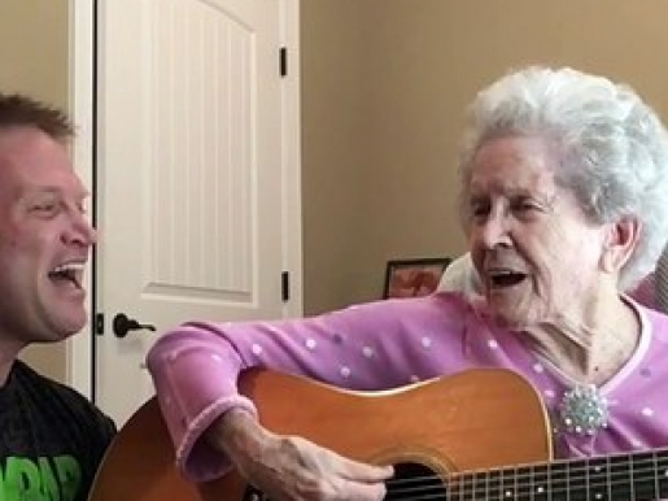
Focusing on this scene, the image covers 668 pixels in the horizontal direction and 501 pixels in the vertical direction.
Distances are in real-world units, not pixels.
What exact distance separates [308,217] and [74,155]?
1.23 meters

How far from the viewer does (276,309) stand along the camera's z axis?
403cm

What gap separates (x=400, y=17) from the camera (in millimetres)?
4421

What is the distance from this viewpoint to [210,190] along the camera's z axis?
147 inches

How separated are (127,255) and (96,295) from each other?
16 cm

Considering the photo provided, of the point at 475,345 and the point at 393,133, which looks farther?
the point at 393,133

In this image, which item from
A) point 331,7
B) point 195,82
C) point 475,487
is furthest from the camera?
point 331,7

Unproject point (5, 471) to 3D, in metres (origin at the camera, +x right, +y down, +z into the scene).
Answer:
(-0.38, 0.26, 1.52)

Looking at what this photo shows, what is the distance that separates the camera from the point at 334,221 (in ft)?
14.4

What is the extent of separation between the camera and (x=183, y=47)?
3.64 m

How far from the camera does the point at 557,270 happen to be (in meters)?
1.53

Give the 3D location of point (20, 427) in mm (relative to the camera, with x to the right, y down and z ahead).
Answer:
(-380, 214, 1592)

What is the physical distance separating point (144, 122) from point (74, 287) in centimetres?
178

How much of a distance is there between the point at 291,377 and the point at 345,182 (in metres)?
2.96

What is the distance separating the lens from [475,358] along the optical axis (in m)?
1.55

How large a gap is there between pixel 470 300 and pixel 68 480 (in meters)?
0.54

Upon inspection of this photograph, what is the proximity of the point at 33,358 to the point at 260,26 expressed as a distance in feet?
4.76

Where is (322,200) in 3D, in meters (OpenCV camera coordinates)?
(-0.04, -0.17, 4.32)

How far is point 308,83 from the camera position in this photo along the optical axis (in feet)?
14.0

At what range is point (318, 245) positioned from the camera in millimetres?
4297

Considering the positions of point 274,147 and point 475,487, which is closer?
point 475,487

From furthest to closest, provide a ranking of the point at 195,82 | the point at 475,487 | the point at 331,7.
the point at 331,7
the point at 195,82
the point at 475,487
